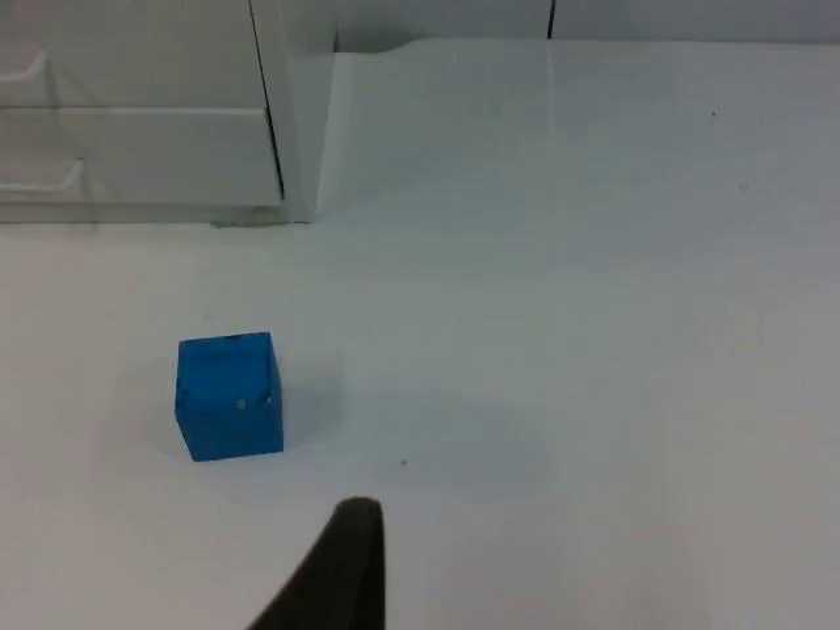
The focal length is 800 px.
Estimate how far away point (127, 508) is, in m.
0.43
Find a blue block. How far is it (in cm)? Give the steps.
Location: (229, 410)
Edge pixels: (221, 338), (233, 455)
Apparent span = √((233 − 221)² + (455 − 338)²) = 118 px
True span ≈ 6.6 cm
Depth = focal length × true span / apparent span = 800 × 6.6 / 118 = 44.7 cm
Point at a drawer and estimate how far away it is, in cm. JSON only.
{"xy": [62, 156], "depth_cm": 52.9}
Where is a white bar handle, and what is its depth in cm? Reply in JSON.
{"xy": [47, 189], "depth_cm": 53.9}
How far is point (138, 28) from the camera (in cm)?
46.0
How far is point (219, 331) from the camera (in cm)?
51.3
